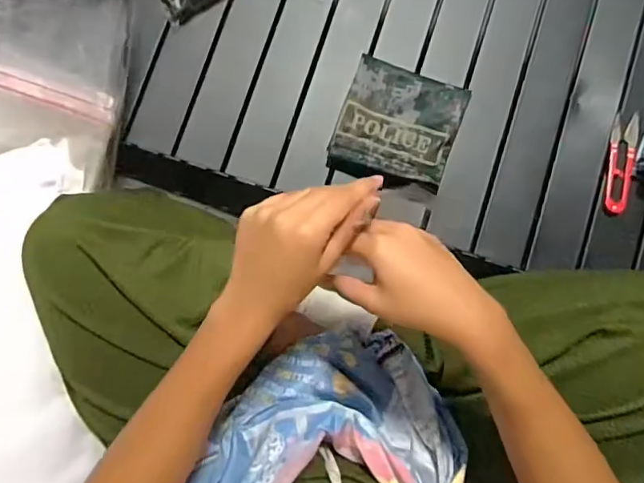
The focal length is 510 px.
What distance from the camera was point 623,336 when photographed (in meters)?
0.428

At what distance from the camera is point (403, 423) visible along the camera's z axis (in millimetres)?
510

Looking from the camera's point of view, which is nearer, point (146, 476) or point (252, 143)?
point (146, 476)

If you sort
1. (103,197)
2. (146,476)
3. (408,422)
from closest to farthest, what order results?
(146,476) < (103,197) < (408,422)

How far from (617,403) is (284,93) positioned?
439 mm

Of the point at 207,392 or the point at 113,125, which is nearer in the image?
the point at 207,392

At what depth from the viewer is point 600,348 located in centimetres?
43.9

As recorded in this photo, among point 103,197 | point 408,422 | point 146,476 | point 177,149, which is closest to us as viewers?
point 146,476

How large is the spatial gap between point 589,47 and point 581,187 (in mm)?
172

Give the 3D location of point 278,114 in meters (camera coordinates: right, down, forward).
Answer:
(-0.050, -0.145, 0.569)

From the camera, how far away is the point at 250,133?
566mm

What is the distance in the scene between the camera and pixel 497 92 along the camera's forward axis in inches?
22.74

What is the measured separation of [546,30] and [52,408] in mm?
654

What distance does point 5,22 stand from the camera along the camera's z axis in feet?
1.742

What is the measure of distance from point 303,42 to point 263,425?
1.354 ft

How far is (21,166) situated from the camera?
53.6 centimetres

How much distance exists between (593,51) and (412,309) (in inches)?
17.52

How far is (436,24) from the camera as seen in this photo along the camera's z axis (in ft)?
1.923

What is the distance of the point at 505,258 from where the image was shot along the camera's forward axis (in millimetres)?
563

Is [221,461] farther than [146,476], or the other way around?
[221,461]

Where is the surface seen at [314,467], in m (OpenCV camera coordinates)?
(-0.008, 0.216, 0.494)

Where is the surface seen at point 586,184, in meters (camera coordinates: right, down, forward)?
(0.298, -0.065, 0.571)

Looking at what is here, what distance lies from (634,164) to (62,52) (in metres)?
0.646
